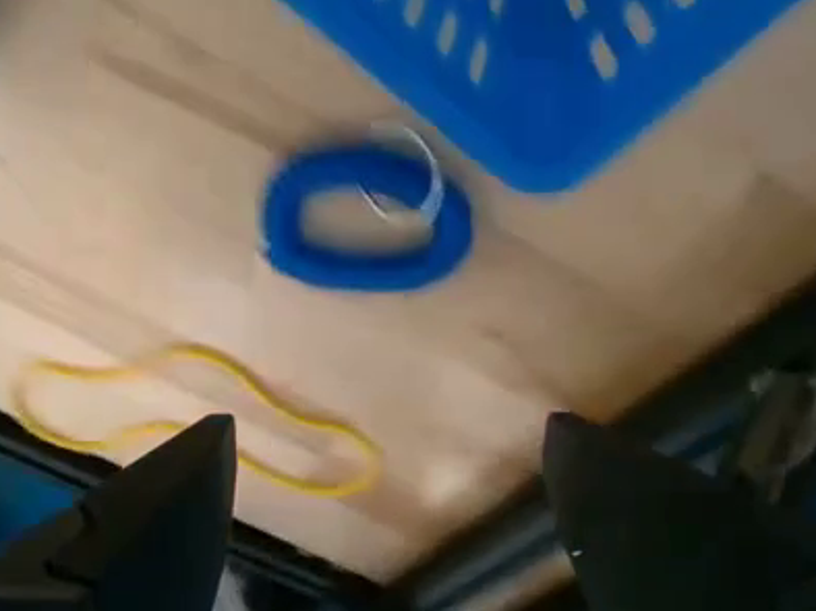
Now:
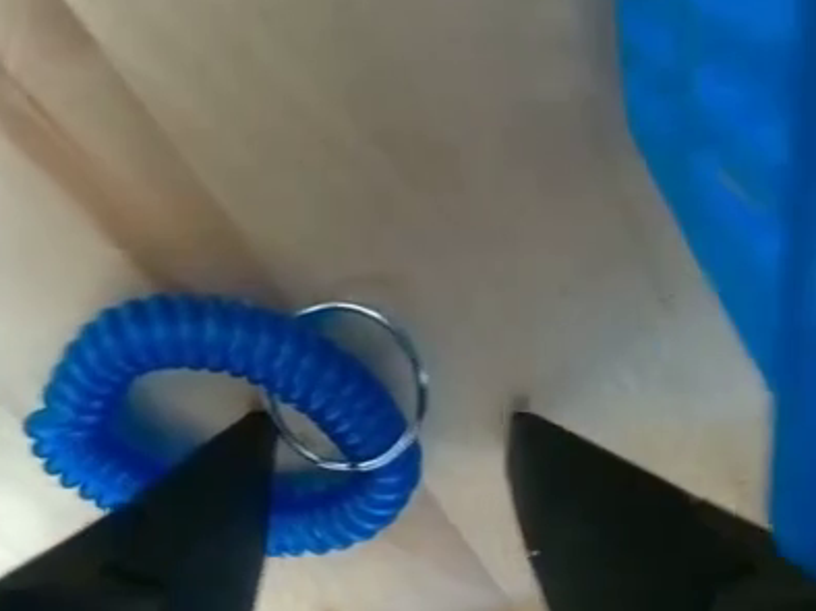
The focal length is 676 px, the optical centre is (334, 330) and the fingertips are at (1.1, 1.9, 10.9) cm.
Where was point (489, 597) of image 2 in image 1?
[587, 290]
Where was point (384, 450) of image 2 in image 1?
[426, 195]
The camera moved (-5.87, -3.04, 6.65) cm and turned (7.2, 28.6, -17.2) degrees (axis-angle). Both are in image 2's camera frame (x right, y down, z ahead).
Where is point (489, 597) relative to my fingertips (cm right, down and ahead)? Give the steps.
In image 1: (587, 290)
Lens distortion: small
With the camera's turn undone = (587, 290) rotated by (-7.2, -28.6, 17.2) degrees = (231, 399)
Disparity in x = 231 − 489 = -258 px
Pixels from centre = 231 − 334 = -103 px
Depth = (focal length × move right − pixels from centre × move ahead) / disparity = (676 × (-5.87) − (-103) × 6.65) / (-258) = (-3968.12 − (-684.95)) / (-258) = -3283.17 / (-258) = 12.7 cm
Right of the camera = (x − centre x) × depth / focal length = (489 − 334) × 12.7 / 676 = 2.9 cm
Down from the camera = (y − centre y) × depth / focal length = (597 − 330) × 12.7 / 676 = 5.0 cm
From the fingertips = (right, down, depth) − fingertips = (2.9, 5.0, 12.7) − (1.1, 1.9, 10.9) = (1.8, 3.1, 1.8) cm
Is that point where the fingertips would close? no
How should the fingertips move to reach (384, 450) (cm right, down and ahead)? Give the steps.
In image 1: (426, 195)
Lens distortion: small
With the camera's turn undone = (426, 195) rotated by (-7.2, -28.6, 17.2) degrees = (108, 260)
Disparity in x = 108 − 384 = -276 px
Pixels from centre = 108 − 334 = -226 px
Depth = (focal length × move right − pixels from centre × move ahead) / disparity = (676 × (-5.87) − (-226) × 6.65) / (-276) = (-3968.12 − (-1502.9)) / (-276) = -2465.22 / (-276) = 8.9 cm
Right of the camera = (x − centre x) × depth / focal length = (384 − 334) × 8.9 / 676 = 0.7 cm
Down from the camera = (y − centre y) × depth / focal length = (450 − 330) × 8.9 / 676 = 1.6 cm
From the fingertips = (right, down, depth) − fingertips = (0.7, 1.6, 8.9) − (1.1, 1.9, 10.9) = (-0.4, -0.3, -2.0) cm
Is that point where the fingertips would close? yes
